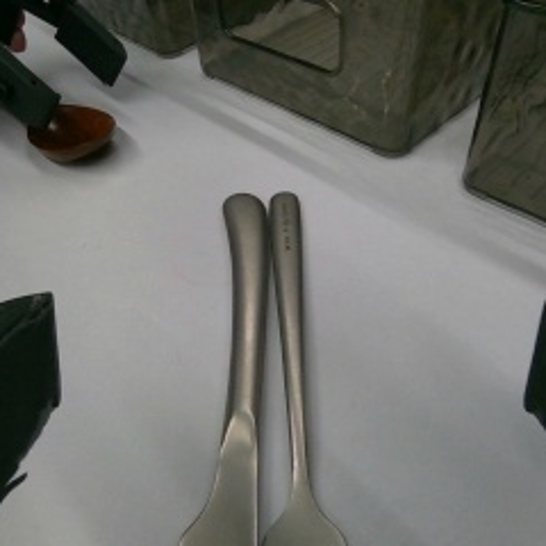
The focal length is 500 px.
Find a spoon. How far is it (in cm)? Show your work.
Pixel: (78, 130)
Opposite edges: (45, 153), (99, 111)
Apparent size = √((99 − 45)² + (153 − 111)²) = 68 px
Real size ≈ 3.6 cm
Depth = focal length × real size ÷ apparent size = 500 × 3.6 ÷ 68 = 26.5 cm
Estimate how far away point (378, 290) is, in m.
0.18
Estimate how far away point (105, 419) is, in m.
0.16
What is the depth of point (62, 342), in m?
0.18
